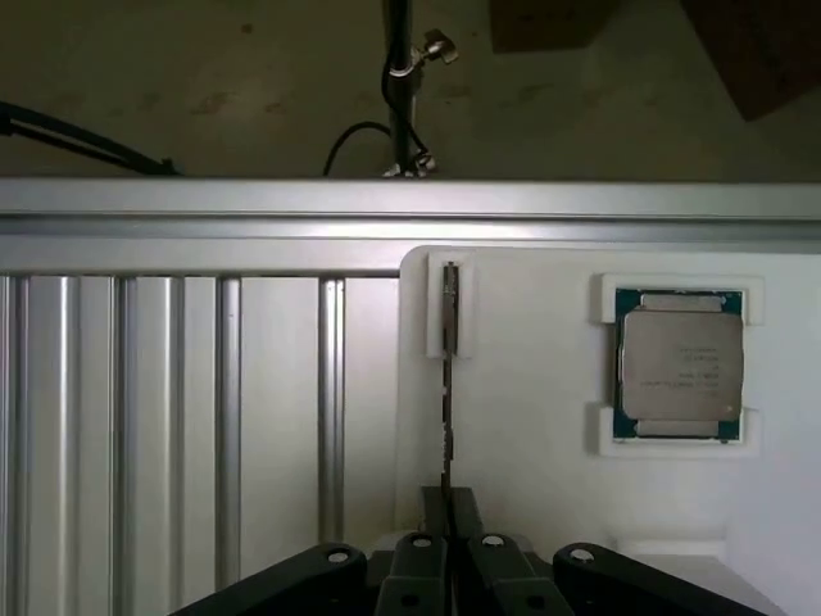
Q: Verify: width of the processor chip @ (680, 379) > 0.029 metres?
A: Yes
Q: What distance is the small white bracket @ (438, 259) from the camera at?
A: 0.163 metres
